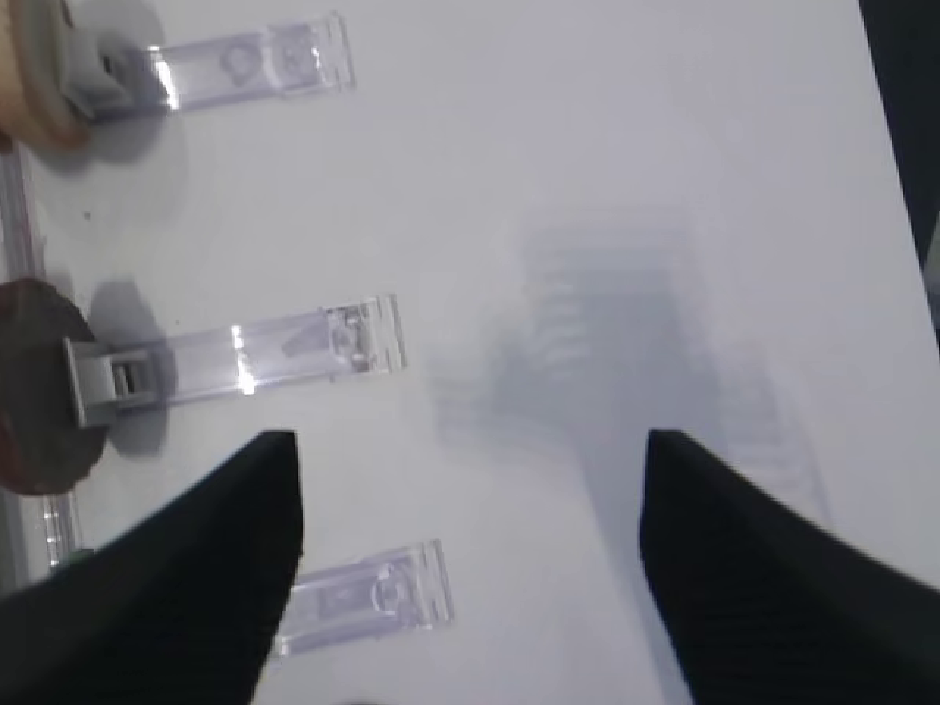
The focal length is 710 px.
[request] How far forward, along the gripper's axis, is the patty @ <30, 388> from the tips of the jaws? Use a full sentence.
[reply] The fingertips would draw even with the patty @ <30, 388> after a forward move of 5.7 in.
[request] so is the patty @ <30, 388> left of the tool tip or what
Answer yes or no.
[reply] Yes
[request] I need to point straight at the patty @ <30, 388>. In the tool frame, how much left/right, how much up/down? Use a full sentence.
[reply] Aligning the claw with the patty @ <30, 388> in the tool frame takes 6.6 in to the left and 2.1 in down.
